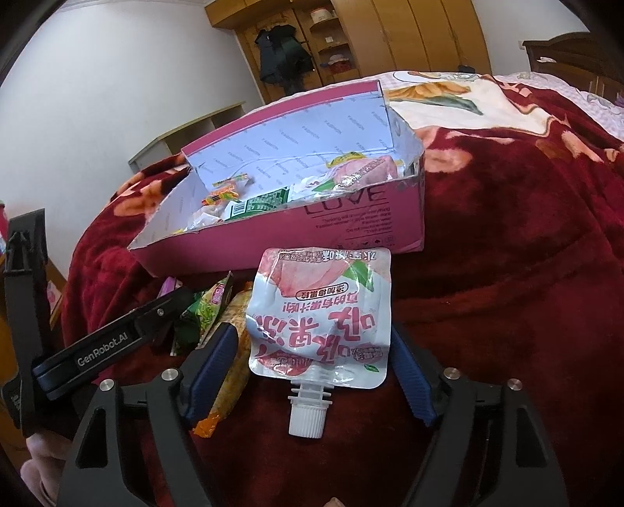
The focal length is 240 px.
If I drew a straight line from the pink-and-white spouted jelly pouch at pixel [319, 316] to the spot at [356, 115], how long would it be? (Unit: centimeters) Digits only. (Use null if it's out of view.)
22

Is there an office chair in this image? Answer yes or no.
No

